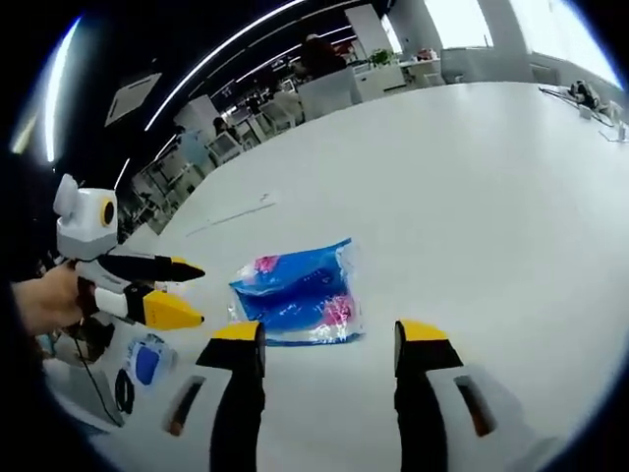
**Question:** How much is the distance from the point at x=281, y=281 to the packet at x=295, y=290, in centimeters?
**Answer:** Best guess: 1.6 cm.

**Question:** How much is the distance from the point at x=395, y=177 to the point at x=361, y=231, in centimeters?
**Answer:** Best guess: 10.8 cm.

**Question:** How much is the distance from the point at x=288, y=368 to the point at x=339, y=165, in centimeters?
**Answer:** Best guess: 33.9 cm.

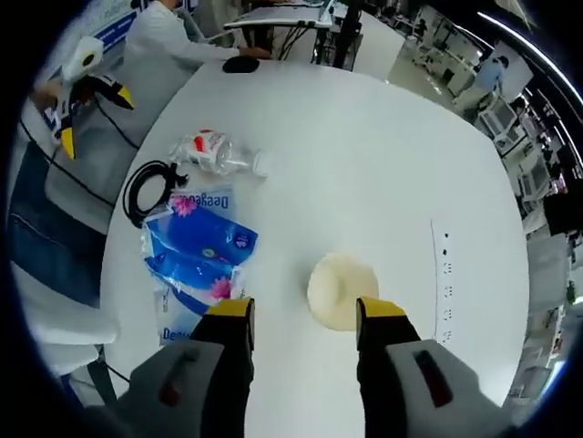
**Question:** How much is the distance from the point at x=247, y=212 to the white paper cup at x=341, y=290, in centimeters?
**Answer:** Best guess: 16.0 cm.

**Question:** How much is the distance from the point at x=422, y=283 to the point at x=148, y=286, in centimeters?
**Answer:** Best guess: 40.5 cm.

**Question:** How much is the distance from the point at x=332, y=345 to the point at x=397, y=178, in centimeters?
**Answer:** Best guess: 28.5 cm.

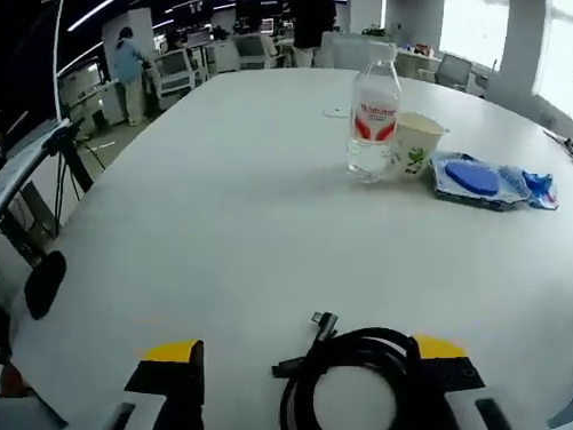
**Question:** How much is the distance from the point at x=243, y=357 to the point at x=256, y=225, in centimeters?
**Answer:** Best guess: 13.6 cm.

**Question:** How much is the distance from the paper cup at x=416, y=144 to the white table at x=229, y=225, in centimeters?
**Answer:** Best guess: 23.9 cm.

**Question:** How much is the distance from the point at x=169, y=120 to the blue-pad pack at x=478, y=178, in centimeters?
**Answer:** Best guess: 67.7 cm.

